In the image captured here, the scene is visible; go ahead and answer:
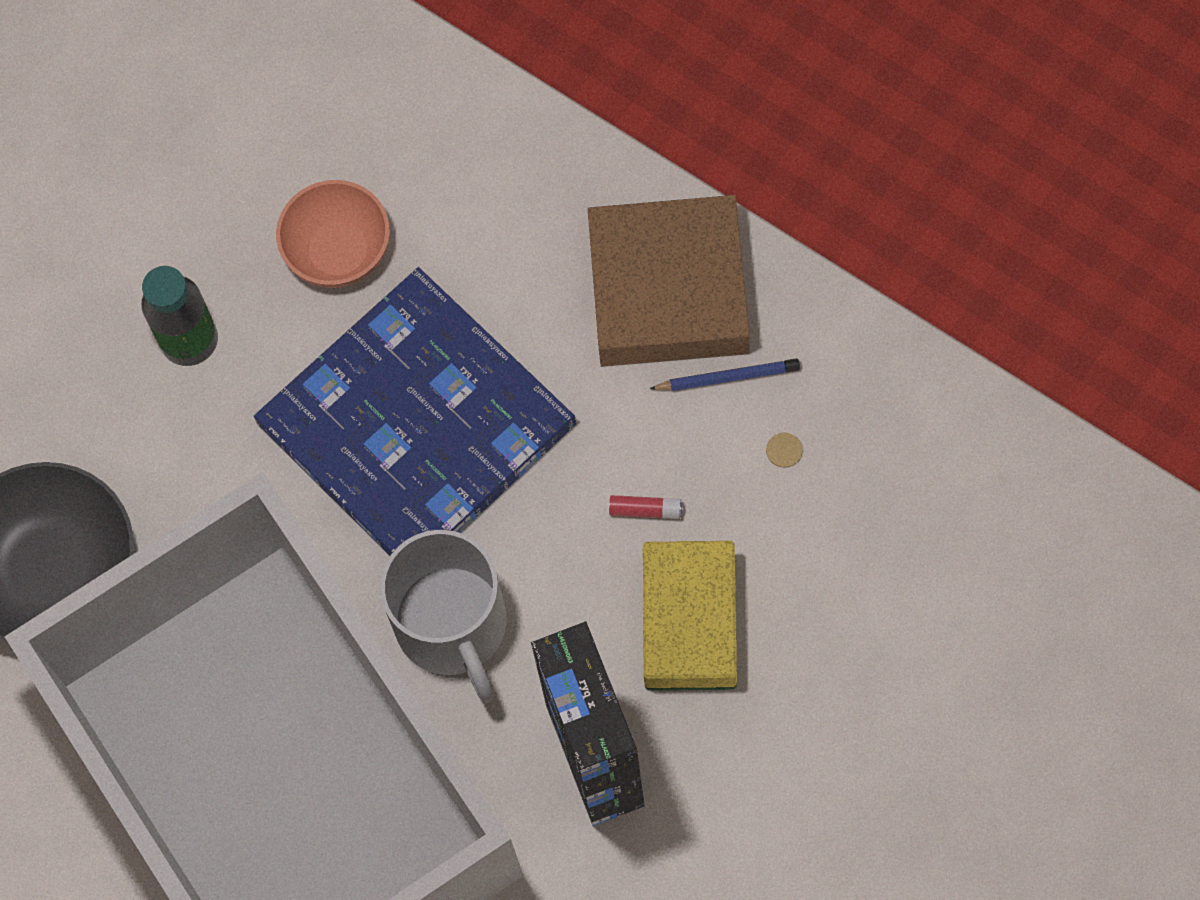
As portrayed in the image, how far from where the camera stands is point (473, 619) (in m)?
2.053

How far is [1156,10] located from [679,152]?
49.9cm

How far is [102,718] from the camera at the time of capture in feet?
6.699

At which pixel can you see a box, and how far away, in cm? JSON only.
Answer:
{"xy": [589, 723], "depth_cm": 185.7}

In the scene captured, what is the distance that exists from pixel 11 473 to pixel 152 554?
0.171 m

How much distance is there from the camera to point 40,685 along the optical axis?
193.0 centimetres

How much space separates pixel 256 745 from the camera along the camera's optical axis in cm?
203.1

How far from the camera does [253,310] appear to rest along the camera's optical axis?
84.29 inches

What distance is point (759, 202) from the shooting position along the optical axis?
9.546ft

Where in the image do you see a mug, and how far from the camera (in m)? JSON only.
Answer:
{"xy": [445, 605], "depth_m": 2.057}

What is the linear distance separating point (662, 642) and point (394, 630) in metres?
0.181

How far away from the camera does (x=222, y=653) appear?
6.738 ft

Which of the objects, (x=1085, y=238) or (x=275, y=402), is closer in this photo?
(x=275, y=402)

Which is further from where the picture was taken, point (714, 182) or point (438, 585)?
point (714, 182)

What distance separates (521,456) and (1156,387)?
0.958m

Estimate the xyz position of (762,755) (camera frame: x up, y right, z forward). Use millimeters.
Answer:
(-208, 110, 2016)

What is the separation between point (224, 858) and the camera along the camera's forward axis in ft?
6.581

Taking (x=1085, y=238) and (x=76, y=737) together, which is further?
(x=1085, y=238)

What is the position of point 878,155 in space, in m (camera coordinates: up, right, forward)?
(0.290, 0.274, 2.921)
